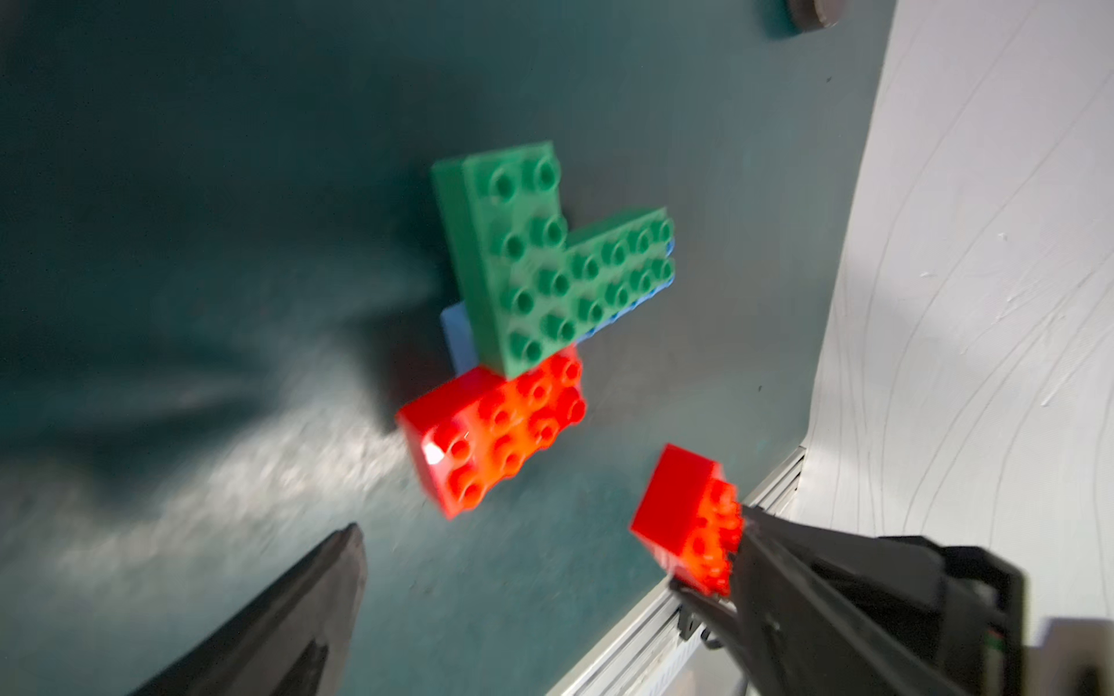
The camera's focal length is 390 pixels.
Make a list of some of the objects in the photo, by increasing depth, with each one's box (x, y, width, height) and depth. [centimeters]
- green toy brick: [433, 143, 240, 236]; 11.8 cm
- red toy brick: [396, 347, 190, 172]; 11.8 cm
- red toy brick: [630, 444, 114, 152]; 13.5 cm
- blue toy brick: [440, 240, 235, 136]; 14.5 cm

